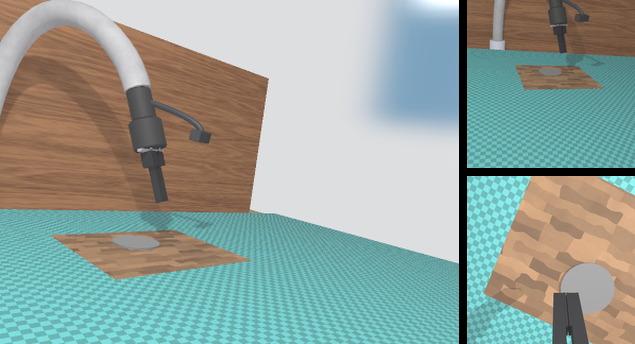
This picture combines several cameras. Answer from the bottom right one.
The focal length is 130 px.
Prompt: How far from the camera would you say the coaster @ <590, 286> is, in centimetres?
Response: 22.3 cm

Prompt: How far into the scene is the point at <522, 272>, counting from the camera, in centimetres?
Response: 23.2 cm

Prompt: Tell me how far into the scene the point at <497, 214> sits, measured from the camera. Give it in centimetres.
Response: 22.0 cm

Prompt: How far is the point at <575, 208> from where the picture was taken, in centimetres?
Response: 20.9 cm

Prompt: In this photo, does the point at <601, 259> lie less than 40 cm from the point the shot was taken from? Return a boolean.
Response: True

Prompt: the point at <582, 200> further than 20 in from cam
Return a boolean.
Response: False

